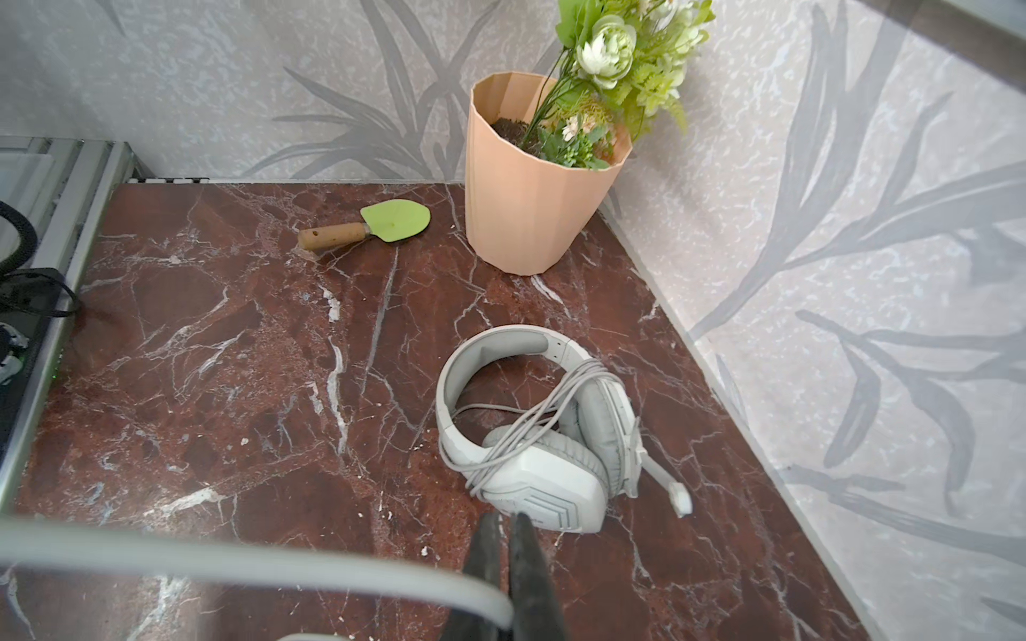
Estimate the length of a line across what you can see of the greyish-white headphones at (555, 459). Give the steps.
Actual size ≈ 21.0 cm
Endpoints: (480, 333), (598, 530)
Size in the image = √((598 − 480)² + (530 − 333)²) = 230 px
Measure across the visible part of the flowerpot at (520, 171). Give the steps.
Actual size ≈ 17.1 cm
Endpoints: (467, 135), (589, 218)
Size in the image = √((589 − 467)² + (218 − 135)²) = 148 px
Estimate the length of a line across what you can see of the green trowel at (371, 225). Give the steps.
Actual size ≈ 19.0 cm
Endpoints: (299, 245), (428, 210)
Size in the image = √((428 − 299)² + (245 − 210)²) = 134 px
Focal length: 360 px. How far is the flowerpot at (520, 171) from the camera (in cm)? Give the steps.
Distance from the camera = focal length × actual size / size in the image = 360 × 17.1 / 148 = 41.6 cm
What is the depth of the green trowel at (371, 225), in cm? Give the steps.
Distance from the camera = focal length × actual size / size in the image = 360 × 19.0 / 134 = 51.0 cm
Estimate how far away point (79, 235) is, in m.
0.406
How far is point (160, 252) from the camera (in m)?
0.417
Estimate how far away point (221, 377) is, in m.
0.358
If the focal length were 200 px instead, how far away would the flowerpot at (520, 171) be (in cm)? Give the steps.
Distance from the camera = focal length × actual size / size in the image = 200 × 17.1 / 148 = 23.1 cm
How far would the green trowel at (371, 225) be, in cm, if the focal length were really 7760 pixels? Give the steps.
Distance from the camera = focal length × actual size / size in the image = 7760 × 19.0 / 134 = 1100.3 cm
